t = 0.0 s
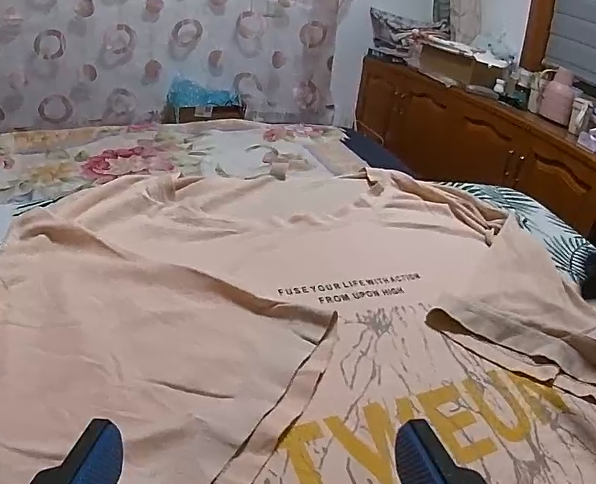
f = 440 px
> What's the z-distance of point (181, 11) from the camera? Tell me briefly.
The distance from the camera to point (181, 11) is 6 feet.
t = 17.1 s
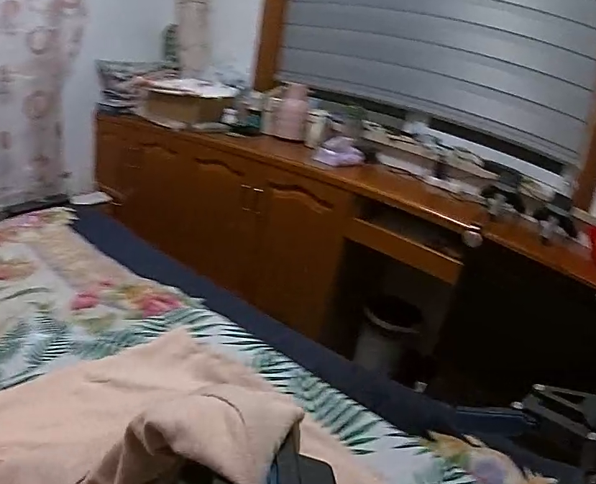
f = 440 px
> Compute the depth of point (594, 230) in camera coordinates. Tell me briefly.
From the lens, point (594, 230) is about 4 feet away.
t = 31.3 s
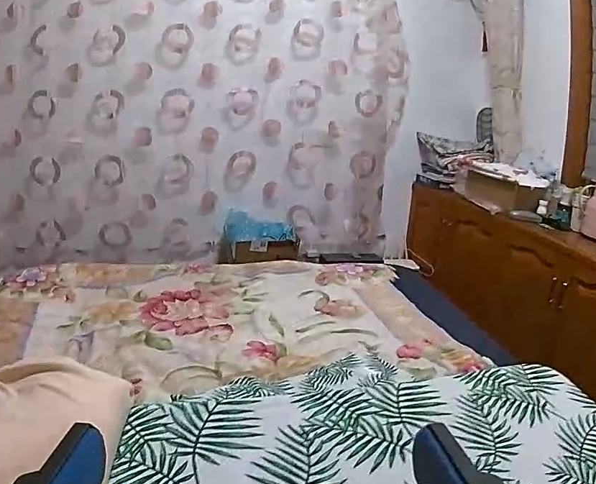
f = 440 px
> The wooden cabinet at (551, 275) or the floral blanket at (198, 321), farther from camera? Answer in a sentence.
Between the wooden cabinet at (551, 275) and the floral blanket at (198, 321), the greater distance from the camera belongs to the wooden cabinet.
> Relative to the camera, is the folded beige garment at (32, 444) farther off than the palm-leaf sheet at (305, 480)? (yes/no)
no
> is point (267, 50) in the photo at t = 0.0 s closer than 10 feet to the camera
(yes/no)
yes
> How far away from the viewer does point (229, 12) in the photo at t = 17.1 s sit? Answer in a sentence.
Along the camera's viewing axis, point (229, 12) in the photo at t = 17.1 s is 6 feet out.
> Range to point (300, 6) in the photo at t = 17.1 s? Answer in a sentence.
From the lens, point (300, 6) in the photo at t = 17.1 s is about 6 feet away.
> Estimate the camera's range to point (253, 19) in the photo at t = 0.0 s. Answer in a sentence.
The camera is separated from point (253, 19) in the photo at t = 0.0 s by 6 feet.
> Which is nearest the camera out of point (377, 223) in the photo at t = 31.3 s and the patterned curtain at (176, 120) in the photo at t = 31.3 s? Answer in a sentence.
When point (377, 223) in the photo at t = 31.3 s and the patterned curtain at (176, 120) in the photo at t = 31.3 s are compared by distance to the camera, the closer is the patterned curtain at (176, 120) in the photo at t = 31.3 s.
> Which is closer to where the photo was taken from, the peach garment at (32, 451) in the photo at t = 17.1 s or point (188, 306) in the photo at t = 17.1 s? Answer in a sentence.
Comparing the peach garment at (32, 451) in the photo at t = 17.1 s with point (188, 306) in the photo at t = 17.1 s, the nearer to the camera is the peach garment at (32, 451) in the photo at t = 17.1 s.
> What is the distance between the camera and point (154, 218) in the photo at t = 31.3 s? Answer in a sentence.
The camera is separated from point (154, 218) in the photo at t = 31.3 s by 7 feet.
